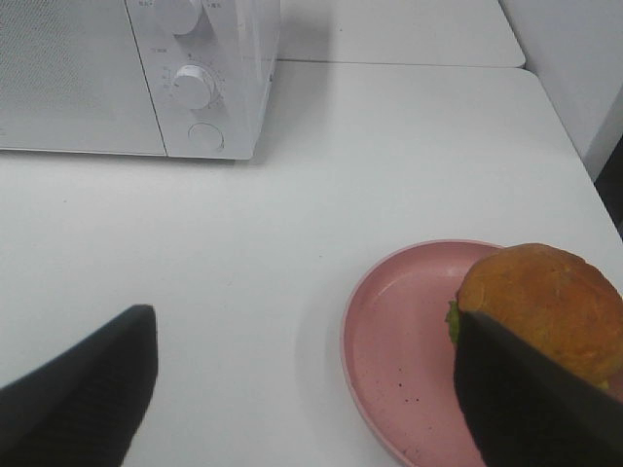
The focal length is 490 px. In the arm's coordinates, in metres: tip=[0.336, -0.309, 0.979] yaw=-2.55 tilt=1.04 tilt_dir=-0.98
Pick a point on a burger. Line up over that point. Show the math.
Burger: at (545, 306)
Where the gripper would land: below the picture
Offset right in the picture ≈ 0.145 m
Offset up in the picture ≈ 0.088 m
Picture right, in the arm's axes = (cos(yaw), sin(yaw)) = (cos(-2.55), sin(-2.55)) = (-0.830, -0.558)
Picture up, in the arm's axes = (-sin(yaw), cos(yaw)) = (0.558, -0.830)
Move = offset right × picture right + offset up × picture up = 0.145 × (-0.830, -0.558) + 0.088 × (0.558, -0.830) = (-0.071, -0.154) m
Target = tip + move = (0.336, -0.309) + (-0.071, -0.154) = (0.265, -0.463) m
Length of the move = √((-0.071)² + (-0.154)²) = 0.170 m
Lined up to begin with (within 0.02 m)? 0.170 ≥ 0.02, so no
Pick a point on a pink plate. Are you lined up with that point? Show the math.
Pink plate: at (399, 361)
Where the gripper would land: below the picture
Offset right in the picture ≈ 0.075 m
Offset up in the picture ≈ 0.093 m
Picture right, in the arm's axes = (cos(yaw), sin(yaw)) = (cos(-2.55), sin(-2.55)) = (-0.830, -0.558)
Picture up, in the arm's axes = (-sin(yaw), cos(yaw)) = (0.558, -0.830)
Move = offset right × picture right + offset up × picture up = 0.075 × (-0.830, -0.558) + 0.093 × (0.558, -0.830) = (-0.010, -0.119) m
Target = tip + move = (0.336, -0.309) + (-0.010, -0.119) = (0.326, -0.428) m
Length of the move = √((-0.010)² + (-0.119)²) = 0.119 m
Lined up (within 0.02 m)? 0.119 ≥ 0.02, so no
